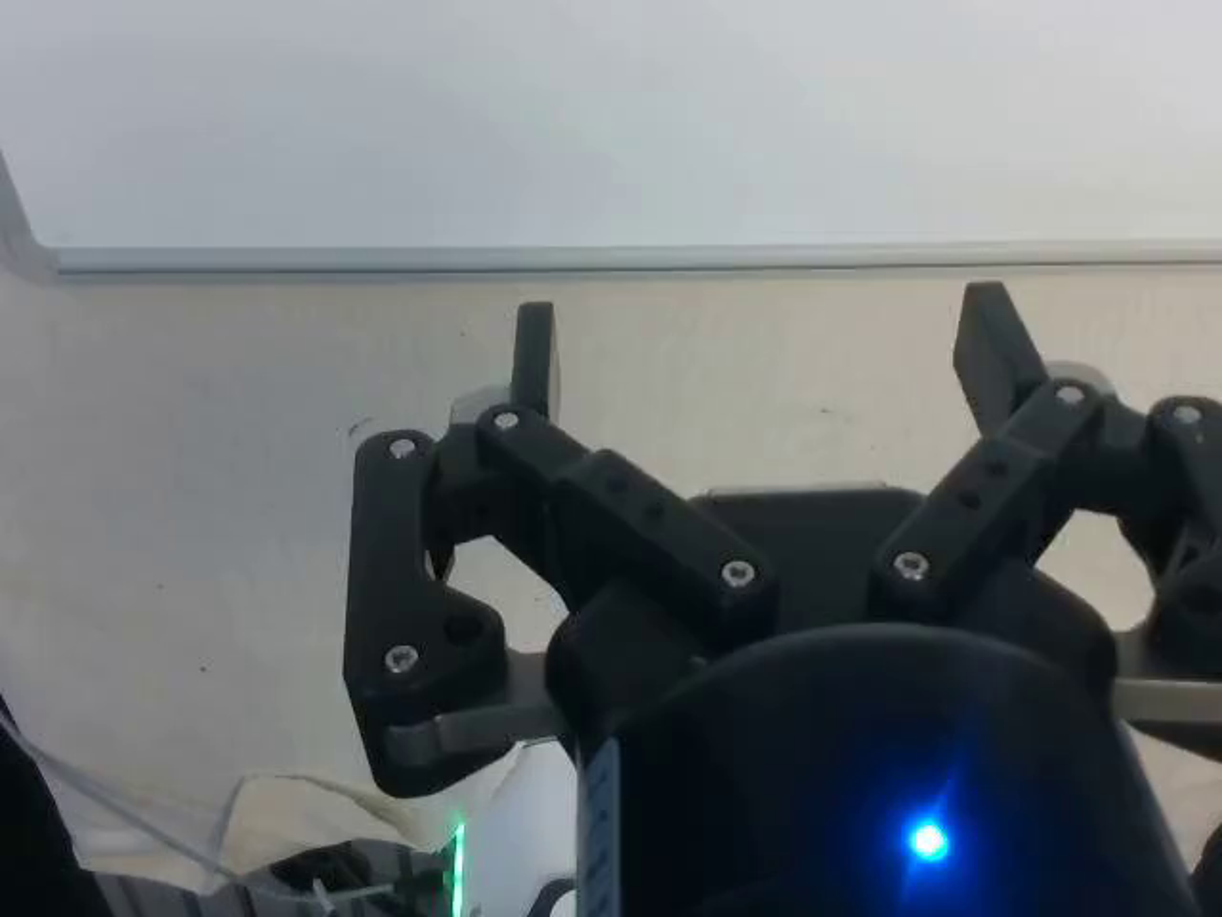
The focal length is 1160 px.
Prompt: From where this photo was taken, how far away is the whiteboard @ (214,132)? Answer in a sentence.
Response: Along the camera's viewing axis, the whiteboard @ (214,132) is 441 millimetres out.

